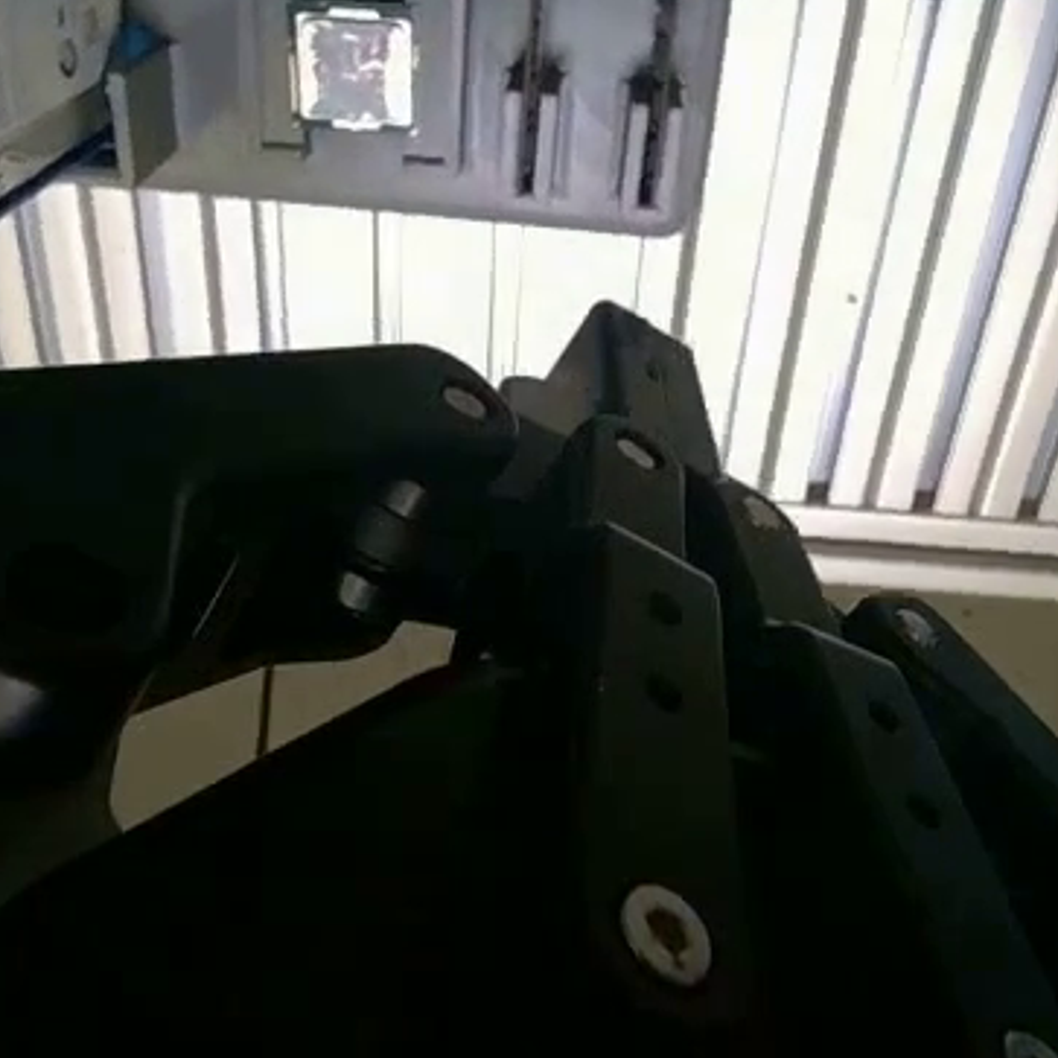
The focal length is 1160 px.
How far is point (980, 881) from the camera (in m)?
0.076
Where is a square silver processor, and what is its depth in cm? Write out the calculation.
Pixel: (351, 48)
Edge pixels: (352, 7), (352, 129)
Apparent span = 129 − 7 = 122 px
Physical span ≈ 3.4 cm
Distance from the camera = focal length × physical span / apparent span = 1160 × 3.4 / 122 = 32.3 cm
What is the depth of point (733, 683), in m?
0.103
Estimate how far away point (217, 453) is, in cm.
8.8
